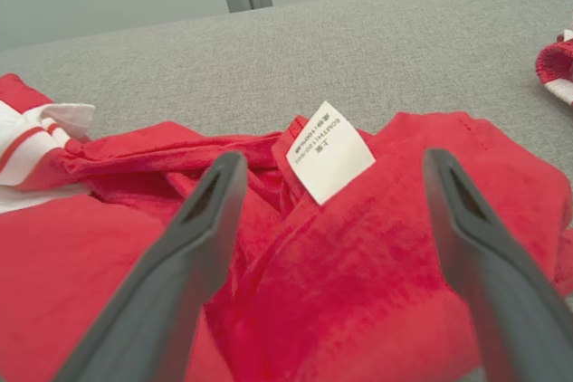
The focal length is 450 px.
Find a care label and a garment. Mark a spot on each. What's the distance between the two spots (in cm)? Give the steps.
Care label: pixel (329, 155), depth ~ 15.4 cm
Garment: pixel (332, 340), depth ~ 12.9 cm
Difference in the image plane ~ 5.2 cm
Depth difference = 15.4 - 12.9 = 2.5 cm
Total distance = sqrt(difference in the image plane**2 + depth difference**2) = sqrt(5.2**2 + 2.5**2) = 5.8 cm
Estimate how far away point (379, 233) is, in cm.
13.9
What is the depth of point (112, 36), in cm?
43.8
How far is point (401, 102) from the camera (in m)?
0.274
